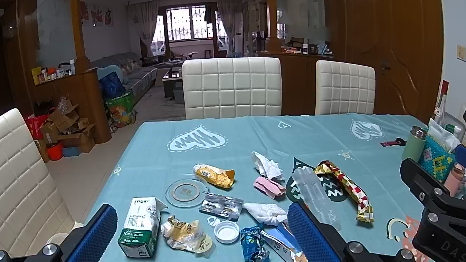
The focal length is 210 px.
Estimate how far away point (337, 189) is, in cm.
37.5
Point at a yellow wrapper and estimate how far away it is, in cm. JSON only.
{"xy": [221, 177], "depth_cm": 42.1}
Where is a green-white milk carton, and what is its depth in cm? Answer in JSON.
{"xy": [137, 240], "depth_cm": 26.8}
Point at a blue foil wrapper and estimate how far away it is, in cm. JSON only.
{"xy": [256, 255], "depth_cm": 23.8}
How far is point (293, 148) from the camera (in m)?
0.530
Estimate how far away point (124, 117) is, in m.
2.617
